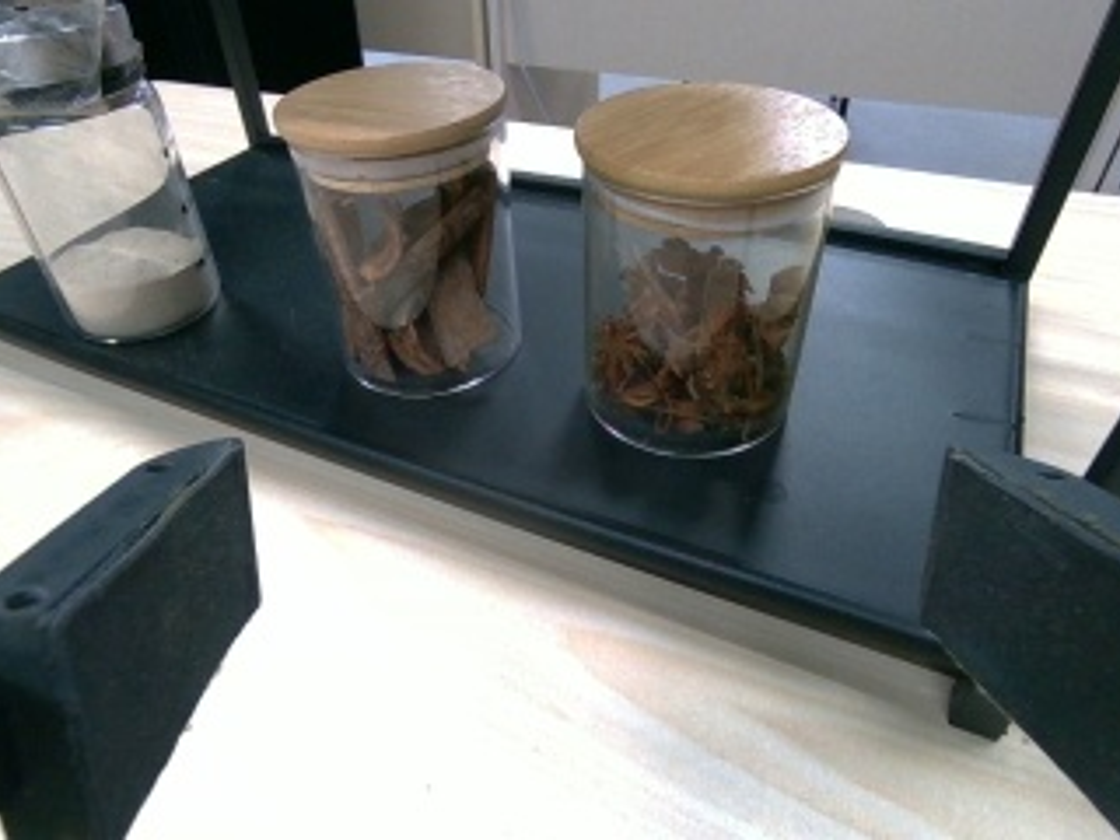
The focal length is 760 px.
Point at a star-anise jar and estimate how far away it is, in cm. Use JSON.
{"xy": [712, 159], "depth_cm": 17.8}
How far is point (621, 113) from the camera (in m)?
0.203
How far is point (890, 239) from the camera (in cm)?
30.7
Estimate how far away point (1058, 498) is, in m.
0.070
